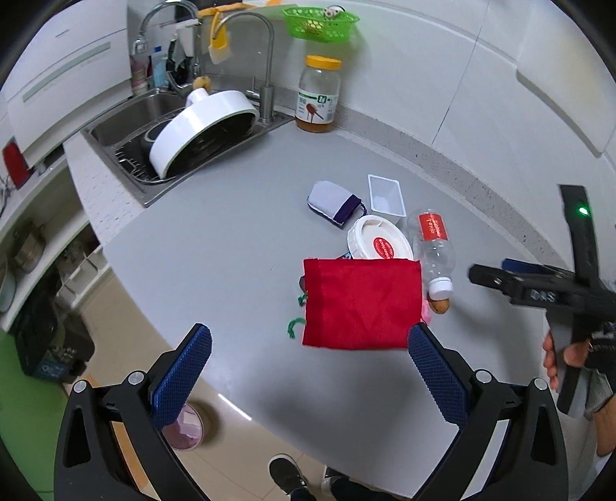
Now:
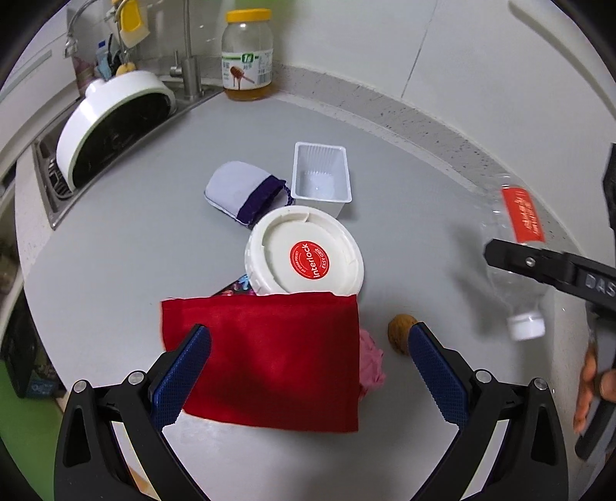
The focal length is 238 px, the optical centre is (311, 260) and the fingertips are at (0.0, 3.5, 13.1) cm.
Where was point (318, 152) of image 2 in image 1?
[381, 182]
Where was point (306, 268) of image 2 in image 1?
[382, 253]
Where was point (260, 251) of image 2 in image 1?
[361, 238]
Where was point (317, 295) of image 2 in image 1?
[400, 260]
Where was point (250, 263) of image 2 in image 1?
[356, 243]
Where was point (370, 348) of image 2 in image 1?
[424, 301]
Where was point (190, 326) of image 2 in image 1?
[325, 275]
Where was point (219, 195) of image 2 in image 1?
[320, 203]
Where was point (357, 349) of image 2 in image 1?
[421, 297]
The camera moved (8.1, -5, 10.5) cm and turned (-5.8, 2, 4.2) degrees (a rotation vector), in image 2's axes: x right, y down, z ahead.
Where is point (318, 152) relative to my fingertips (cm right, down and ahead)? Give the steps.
Match in image 1: (381, 182)
Lens distortion: too large to triangulate
Depth by eye: about 23.3 cm
Right of the camera: about 0.8 cm
Down from the camera: about -11.5 cm
From the fingertips = (right, down, depth) - fingertips = (0.8, -11.5, 23.3) - (0.0, 3.5, 13.1) = (0.8, -15.0, 10.2) cm
Would the fingertips close on that exact spot? no
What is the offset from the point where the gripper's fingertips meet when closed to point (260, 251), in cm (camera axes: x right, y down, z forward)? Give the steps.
Match in image 1: (361, 238)
Lens distortion: small
Corrected for the turn = (361, 238) rotated by (5.8, -2, -4.2) degrees = (350, 210)
Shift in x = 350 - 260 = 90 px
Pixels from centre = 350 - 311 = 39 px
Depth = (focal length * move right - pixels from centre * move ahead) / shift = (238 * 8.1 - 39 * 10.5) / 90 = (1927.8 - 409.5) / 90 = 1518.3 / 90 = 16.9 cm
Right of the camera = (x - centre x) * depth / focal length = (260 - 311) * 16.9 / 238 = -3.6 cm
Down from the camera = (y - centre y) * depth / focal length = (251 - 260) * 16.9 / 238 = -0.6 cm
From the fingertips = (right, down, depth) - fingertips = (-3.6, -0.6, 16.9) - (0.0, 3.5, 13.1) = (-3.6, -4.1, 3.8) cm
Would the fingertips close on that exact spot? no
